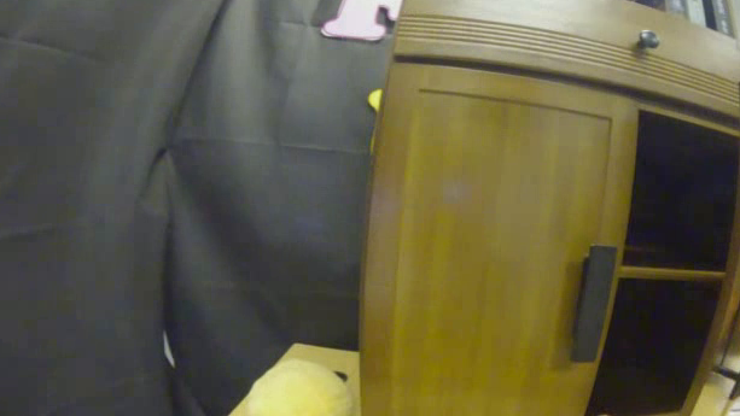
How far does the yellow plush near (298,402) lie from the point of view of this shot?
About 22.0 inches.

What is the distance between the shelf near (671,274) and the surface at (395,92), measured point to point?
Estimated: 17.0 inches.

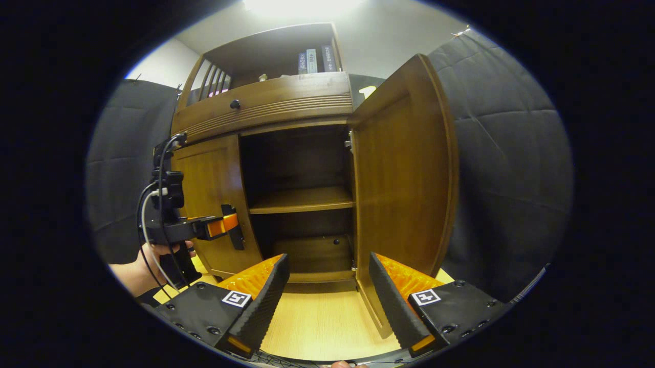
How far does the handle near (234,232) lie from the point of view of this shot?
About 14.2 inches.

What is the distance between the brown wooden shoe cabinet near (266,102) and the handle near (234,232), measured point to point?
Estimated: 15.1 inches.

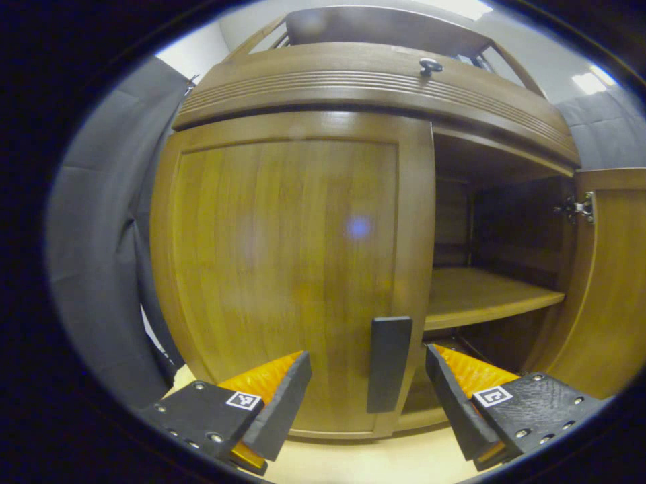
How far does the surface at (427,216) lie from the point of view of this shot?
About 6.7 inches.

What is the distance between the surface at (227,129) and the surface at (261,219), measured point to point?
Estimated: 4.5 inches.

